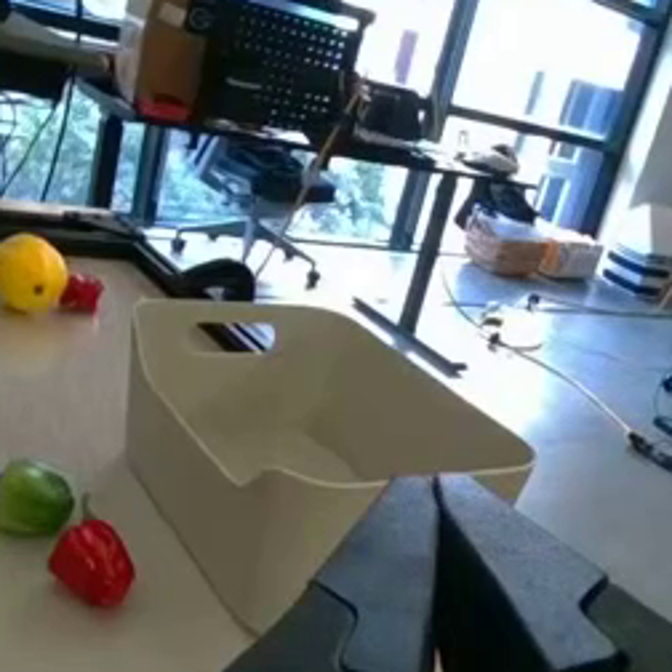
The red pepper at [89, 558]: how wide?

3.5 cm

Between the red pepper at [89, 558] and the white basket at [278, 430], what's the distance?

19.7 cm

